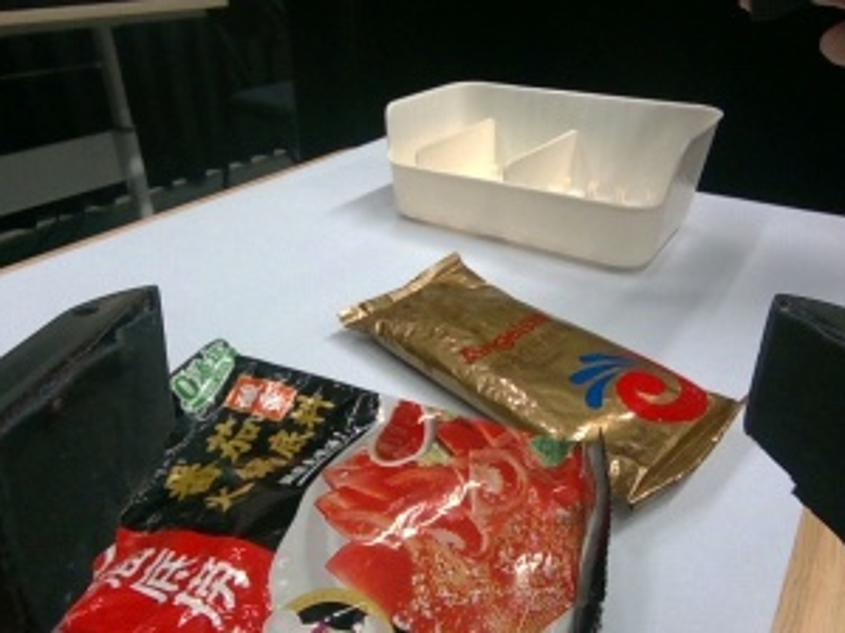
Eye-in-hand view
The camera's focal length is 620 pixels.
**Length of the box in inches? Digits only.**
9.3

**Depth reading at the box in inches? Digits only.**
20.3

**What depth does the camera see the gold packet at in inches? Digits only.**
11.4

